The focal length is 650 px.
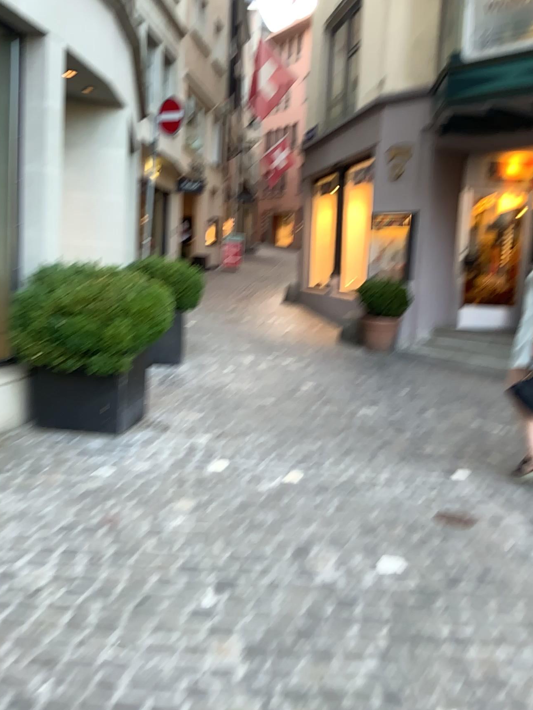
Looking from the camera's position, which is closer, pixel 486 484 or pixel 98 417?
pixel 486 484

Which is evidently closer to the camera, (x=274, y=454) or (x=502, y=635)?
(x=502, y=635)

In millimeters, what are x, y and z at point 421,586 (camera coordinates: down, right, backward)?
(981, 659, -2795)

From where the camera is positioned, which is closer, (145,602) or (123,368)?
(145,602)

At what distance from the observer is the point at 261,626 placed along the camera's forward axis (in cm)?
242

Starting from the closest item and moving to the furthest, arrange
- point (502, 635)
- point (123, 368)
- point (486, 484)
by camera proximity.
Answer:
1. point (502, 635)
2. point (486, 484)
3. point (123, 368)

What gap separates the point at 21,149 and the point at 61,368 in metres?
1.50

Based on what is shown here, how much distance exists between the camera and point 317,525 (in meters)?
3.33

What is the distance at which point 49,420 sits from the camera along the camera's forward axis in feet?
14.5

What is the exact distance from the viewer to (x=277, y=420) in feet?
16.1

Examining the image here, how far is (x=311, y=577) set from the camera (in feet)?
9.18

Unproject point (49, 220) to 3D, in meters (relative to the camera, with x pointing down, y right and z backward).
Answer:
(-0.96, -1.55, -4.67)

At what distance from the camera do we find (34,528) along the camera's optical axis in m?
3.04

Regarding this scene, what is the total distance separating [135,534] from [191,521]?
0.30 metres

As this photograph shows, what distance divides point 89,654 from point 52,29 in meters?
4.12

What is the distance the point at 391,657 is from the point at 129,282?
3040 mm

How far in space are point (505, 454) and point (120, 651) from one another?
2739 mm

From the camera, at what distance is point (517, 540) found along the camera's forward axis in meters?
3.13

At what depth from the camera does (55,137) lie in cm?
468

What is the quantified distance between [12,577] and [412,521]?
6.27ft

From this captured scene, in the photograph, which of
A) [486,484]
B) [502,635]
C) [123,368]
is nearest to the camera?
[502,635]

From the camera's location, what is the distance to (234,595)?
2.60 meters

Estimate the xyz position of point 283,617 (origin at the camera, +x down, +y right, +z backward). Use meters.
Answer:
(0.98, 0.06, -2.49)
